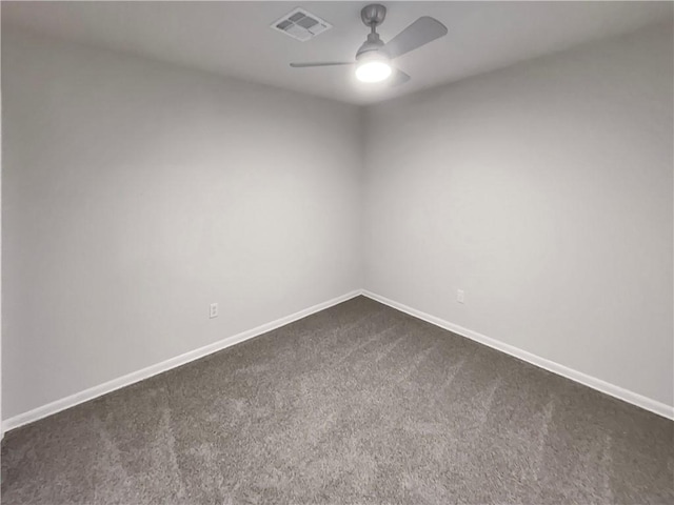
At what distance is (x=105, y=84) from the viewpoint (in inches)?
81.6

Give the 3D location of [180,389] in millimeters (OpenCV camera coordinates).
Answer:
(-1109, 974, 2271)

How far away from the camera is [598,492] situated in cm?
151

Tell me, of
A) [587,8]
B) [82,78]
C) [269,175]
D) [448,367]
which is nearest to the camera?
[587,8]

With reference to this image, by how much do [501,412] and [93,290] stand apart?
2.78 meters

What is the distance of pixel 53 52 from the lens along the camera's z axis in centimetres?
189

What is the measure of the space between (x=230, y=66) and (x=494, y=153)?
7.21 ft

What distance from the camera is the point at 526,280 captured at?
102 inches

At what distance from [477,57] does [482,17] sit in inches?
22.4

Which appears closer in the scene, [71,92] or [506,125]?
[71,92]

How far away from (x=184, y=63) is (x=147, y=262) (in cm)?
148

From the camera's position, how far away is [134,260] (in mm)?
2289

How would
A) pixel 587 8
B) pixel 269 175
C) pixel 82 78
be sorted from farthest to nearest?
pixel 269 175 → pixel 82 78 → pixel 587 8

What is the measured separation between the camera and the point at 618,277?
2.13 meters

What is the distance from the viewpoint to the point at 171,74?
91.7 inches

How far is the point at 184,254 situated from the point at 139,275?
345mm

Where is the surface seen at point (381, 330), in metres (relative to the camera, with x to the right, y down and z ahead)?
(0.44, 0.77, 3.15)

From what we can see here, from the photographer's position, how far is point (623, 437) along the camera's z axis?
6.02ft

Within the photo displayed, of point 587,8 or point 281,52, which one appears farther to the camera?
point 281,52

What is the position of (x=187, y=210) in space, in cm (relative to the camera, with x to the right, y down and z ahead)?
(-117, -33, 251)

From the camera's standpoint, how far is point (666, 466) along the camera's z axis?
165cm

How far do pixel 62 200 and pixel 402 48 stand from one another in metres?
2.20

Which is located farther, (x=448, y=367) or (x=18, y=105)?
(x=448, y=367)
